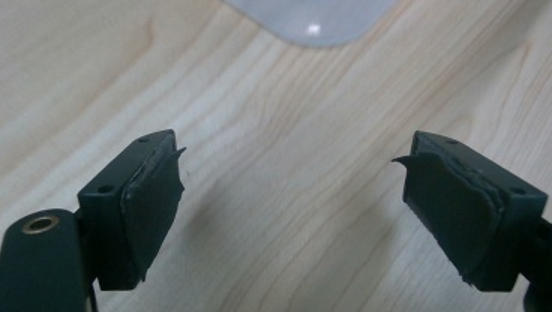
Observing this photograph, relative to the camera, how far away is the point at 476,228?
2.74 inches

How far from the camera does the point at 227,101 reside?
0.426 ft

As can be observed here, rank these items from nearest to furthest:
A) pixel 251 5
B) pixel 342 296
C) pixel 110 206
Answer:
pixel 110 206
pixel 342 296
pixel 251 5

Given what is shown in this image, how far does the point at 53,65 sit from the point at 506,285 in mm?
171

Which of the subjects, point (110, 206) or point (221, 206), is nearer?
point (110, 206)

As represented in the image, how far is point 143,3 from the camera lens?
14.9 cm

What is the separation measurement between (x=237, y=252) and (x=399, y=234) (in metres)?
0.06

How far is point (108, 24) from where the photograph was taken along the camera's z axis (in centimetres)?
14.4

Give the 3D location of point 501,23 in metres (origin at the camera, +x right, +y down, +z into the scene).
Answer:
(0.102, -0.060, 0.148)

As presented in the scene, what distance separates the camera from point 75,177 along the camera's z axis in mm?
116

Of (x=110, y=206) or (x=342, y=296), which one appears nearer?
(x=110, y=206)

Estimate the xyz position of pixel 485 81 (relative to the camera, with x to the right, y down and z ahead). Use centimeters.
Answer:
(8.6, -3.1, 13.5)

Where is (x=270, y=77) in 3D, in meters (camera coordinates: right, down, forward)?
(-0.002, -0.033, 0.135)

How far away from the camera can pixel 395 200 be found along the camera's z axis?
115 millimetres

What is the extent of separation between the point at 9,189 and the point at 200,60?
0.282 ft

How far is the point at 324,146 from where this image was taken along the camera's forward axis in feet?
0.40

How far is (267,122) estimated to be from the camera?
126 mm

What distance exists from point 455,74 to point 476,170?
0.08 meters

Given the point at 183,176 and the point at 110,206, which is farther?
the point at 183,176

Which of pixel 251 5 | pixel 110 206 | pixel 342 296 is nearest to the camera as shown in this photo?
pixel 110 206

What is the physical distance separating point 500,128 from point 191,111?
4.74 inches

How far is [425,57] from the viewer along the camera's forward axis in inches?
5.50
